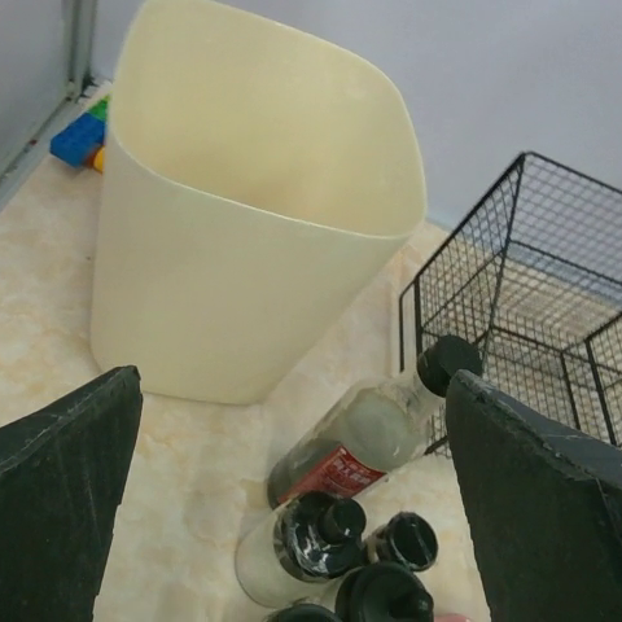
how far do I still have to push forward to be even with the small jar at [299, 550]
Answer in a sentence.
Along the gripper's pointing direction, the small jar at [299, 550] lies ahead of the fingertips by 3.5 centimetres.
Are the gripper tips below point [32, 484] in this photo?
No.
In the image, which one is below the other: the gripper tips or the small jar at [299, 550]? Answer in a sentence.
In the image, the small jar at [299, 550] is below the gripper tips.
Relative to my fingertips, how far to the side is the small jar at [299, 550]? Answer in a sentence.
The side offset from the fingertips to the small jar at [299, 550] works out to 0.8 centimetres right.
